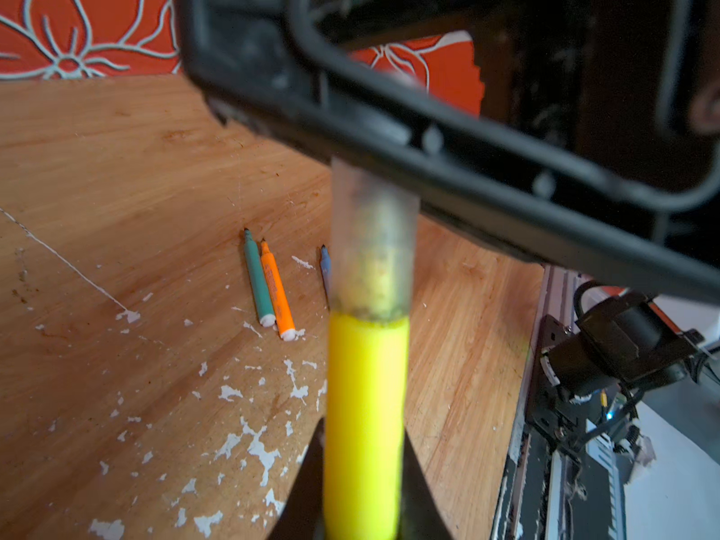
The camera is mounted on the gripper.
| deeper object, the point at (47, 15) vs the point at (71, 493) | the point at (47, 15) |
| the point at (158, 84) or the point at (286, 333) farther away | the point at (158, 84) |
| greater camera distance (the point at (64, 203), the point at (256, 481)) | the point at (64, 203) |
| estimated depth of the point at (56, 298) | 24.5 centimeters |
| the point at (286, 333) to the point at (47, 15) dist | 50.9 centimeters |
